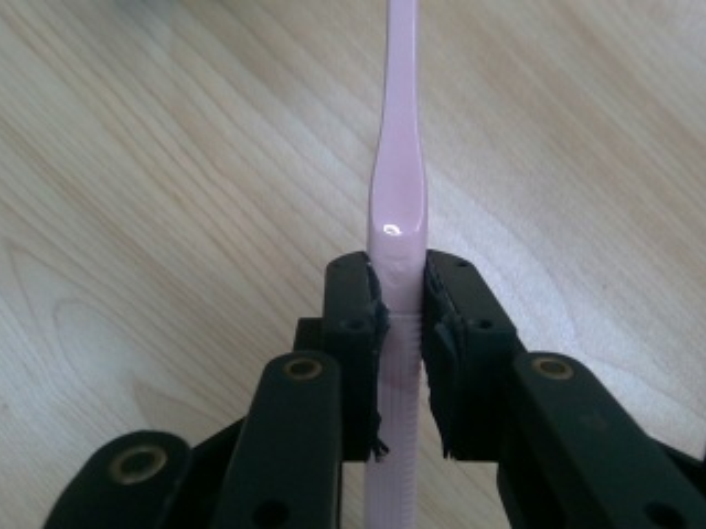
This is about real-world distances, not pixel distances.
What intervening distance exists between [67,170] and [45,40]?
5.4cm

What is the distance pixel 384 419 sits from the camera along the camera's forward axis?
0.317 ft

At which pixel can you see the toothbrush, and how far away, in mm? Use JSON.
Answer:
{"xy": [396, 199], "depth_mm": 91}

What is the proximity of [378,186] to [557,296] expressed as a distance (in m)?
0.108

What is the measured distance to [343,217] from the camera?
6.95 inches

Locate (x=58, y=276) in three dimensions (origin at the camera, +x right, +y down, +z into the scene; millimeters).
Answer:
(-109, 5, 177)

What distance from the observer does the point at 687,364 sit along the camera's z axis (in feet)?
0.550

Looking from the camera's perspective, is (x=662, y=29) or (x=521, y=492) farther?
(x=662, y=29)

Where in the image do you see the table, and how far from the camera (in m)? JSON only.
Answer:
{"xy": [109, 166], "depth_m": 0.181}

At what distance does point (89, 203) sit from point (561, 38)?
7.47 inches

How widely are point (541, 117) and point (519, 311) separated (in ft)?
0.240

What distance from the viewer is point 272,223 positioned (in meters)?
0.177

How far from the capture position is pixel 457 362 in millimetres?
77

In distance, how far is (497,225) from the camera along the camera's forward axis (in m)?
0.175

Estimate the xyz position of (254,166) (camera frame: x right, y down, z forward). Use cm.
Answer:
(-3.7, -3.7, 17.9)

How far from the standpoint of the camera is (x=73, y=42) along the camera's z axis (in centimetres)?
18.7

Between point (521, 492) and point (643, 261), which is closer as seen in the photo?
point (521, 492)

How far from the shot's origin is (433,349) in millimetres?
87
